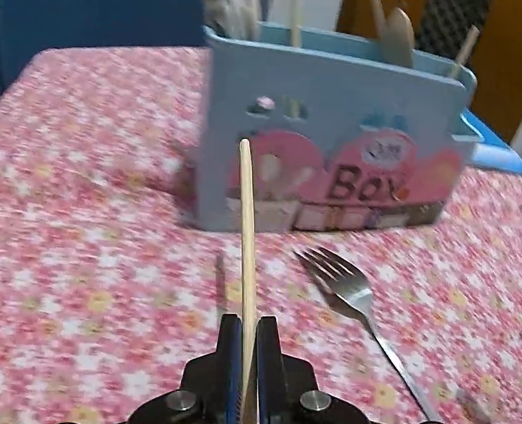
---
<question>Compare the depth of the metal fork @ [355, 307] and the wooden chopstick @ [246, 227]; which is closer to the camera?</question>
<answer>wooden chopstick</answer>
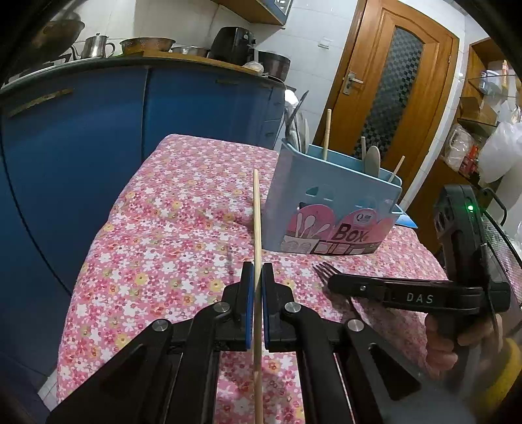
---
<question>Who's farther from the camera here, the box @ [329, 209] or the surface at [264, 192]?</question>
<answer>surface at [264, 192]</answer>
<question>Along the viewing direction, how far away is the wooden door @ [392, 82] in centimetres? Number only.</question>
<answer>90.8</answer>
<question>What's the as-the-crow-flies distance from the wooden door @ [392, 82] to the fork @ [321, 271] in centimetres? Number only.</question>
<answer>146.5</answer>
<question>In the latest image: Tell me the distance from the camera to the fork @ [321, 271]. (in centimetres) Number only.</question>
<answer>20.9</answer>
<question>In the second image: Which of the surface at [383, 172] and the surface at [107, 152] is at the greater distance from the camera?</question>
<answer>surface at [107, 152]</answer>
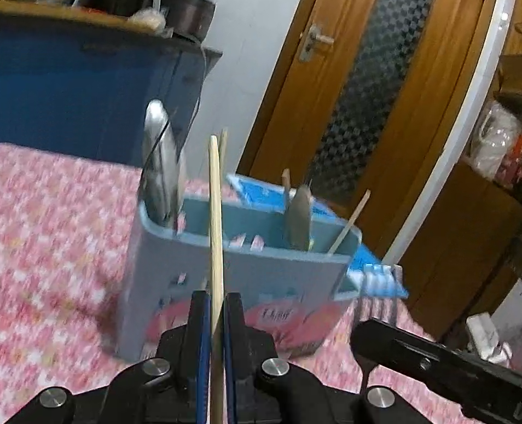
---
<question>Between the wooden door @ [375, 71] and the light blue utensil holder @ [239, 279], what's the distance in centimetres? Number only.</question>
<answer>137.9</answer>
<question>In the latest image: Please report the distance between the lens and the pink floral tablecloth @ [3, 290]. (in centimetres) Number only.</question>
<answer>19.9</answer>
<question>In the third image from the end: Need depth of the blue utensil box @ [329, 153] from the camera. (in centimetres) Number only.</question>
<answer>20.0</answer>
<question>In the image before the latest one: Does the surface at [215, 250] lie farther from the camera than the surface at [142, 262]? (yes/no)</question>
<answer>yes</answer>
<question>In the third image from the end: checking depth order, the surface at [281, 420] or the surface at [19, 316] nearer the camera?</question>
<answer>surface at [281, 420]</answer>
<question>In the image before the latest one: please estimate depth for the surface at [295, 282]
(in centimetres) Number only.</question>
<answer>19.1</answer>
